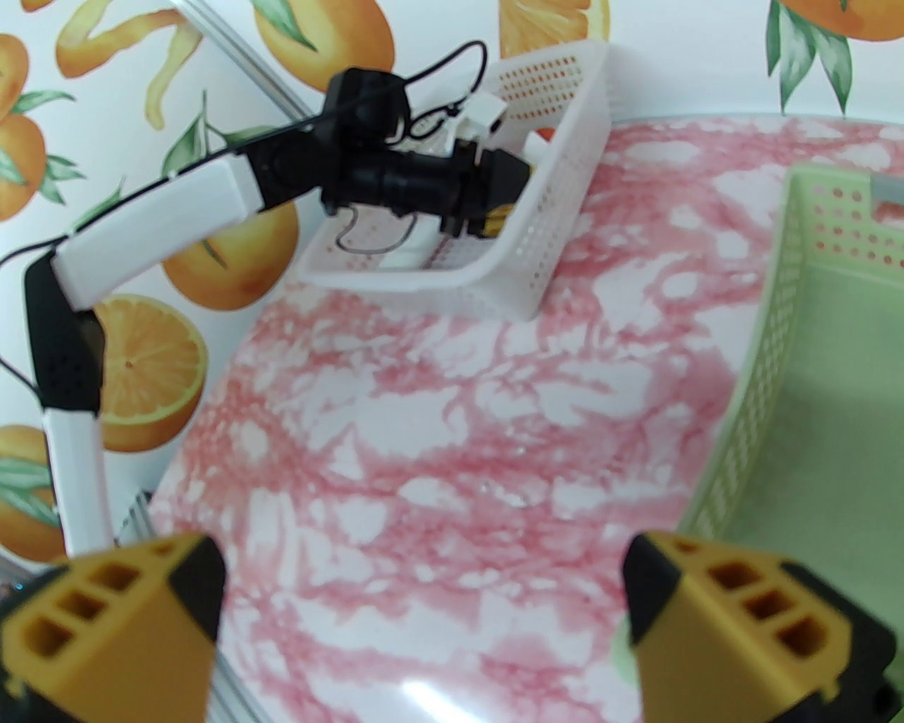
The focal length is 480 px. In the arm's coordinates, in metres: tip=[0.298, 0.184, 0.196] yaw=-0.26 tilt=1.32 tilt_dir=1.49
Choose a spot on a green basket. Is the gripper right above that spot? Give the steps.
Green basket: at (801, 480)
Spot straight below the gripper: (625, 634)
Offset right in the picture ≈ 0.123 m
Offset up in the picture ≈ 0.047 m
Picture right, in the arm's axes = (cos(yaw), sin(yaw)) = (cos(-0.26), sin(-0.26)) = (0.966, -0.257)
Picture up, in the arm's axes = (-sin(yaw), cos(yaw)) = (0.257, 0.966)
Move = offset right × picture right + offset up × picture up = 0.123 × (0.966, -0.257) + 0.047 × (0.257, 0.966) = (0.131, 0.014) m
Target = tip + move = (0.298, 0.184) + (0.131, 0.014) = (0.429, 0.198) m
Distance to move = √(0.131² + 0.014²) = 0.132 m
Lined up (within 0.02 m)? 0.132 ≥ 0.02, so no
